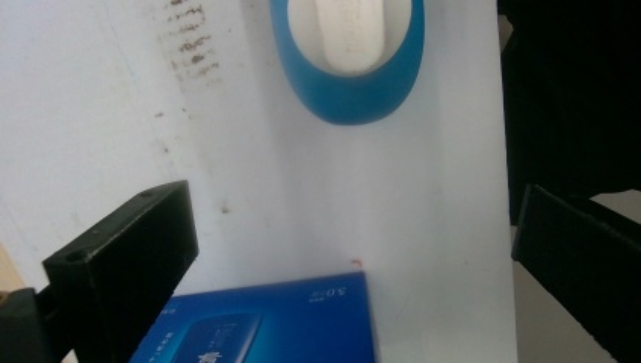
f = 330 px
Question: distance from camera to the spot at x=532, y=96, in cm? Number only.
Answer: 38

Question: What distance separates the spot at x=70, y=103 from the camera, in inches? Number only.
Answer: 11

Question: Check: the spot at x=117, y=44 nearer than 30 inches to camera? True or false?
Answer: true

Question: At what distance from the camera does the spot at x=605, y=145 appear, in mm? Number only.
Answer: 368

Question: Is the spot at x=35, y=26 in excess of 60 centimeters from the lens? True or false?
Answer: false

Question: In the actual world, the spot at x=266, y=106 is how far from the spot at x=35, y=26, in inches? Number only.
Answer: 8

